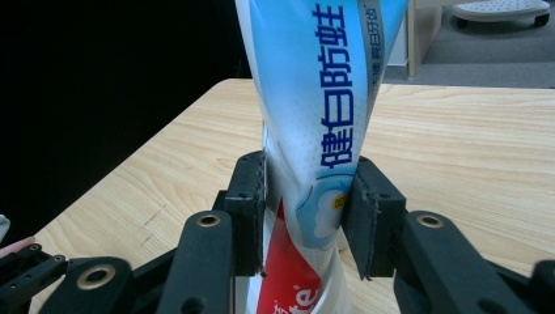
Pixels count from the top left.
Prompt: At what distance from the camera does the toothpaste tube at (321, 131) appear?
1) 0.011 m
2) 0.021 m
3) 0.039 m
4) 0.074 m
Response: 4

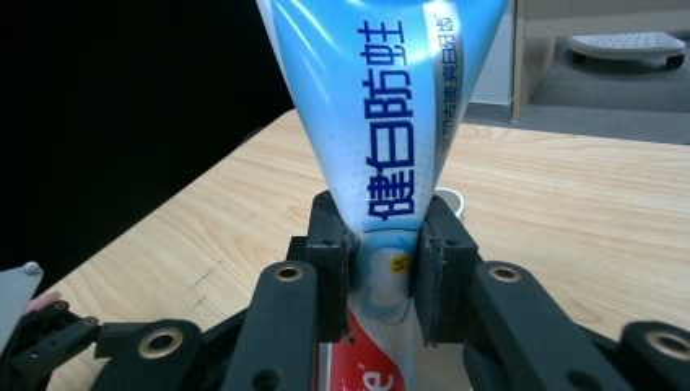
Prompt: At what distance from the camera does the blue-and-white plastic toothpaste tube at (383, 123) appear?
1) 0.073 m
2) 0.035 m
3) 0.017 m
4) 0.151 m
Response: 1

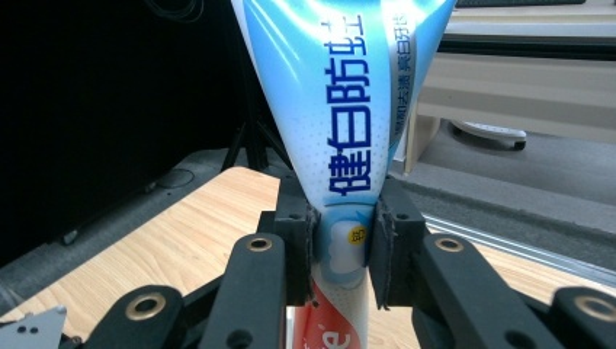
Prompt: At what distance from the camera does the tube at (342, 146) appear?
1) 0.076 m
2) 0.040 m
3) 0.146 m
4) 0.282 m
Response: 1

